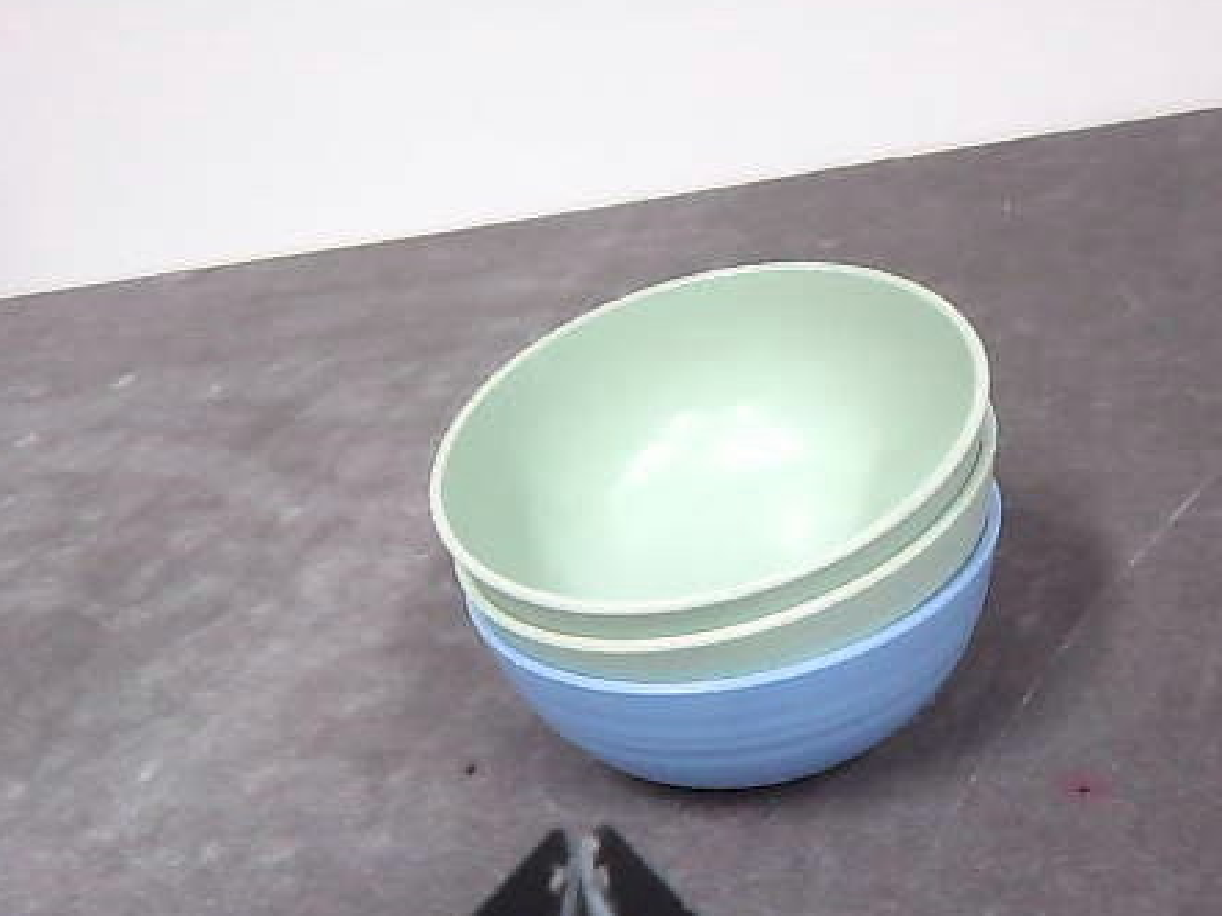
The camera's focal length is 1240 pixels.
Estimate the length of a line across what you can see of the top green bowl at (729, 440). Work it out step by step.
Physical size ≈ 12.7 cm
Edge pixels: (440, 531), (984, 367)
Apparent size = √((984 − 440)² + (531 − 367)²) = 568 px
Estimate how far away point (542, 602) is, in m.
0.265
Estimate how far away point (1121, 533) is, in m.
0.370
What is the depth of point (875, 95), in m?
0.696
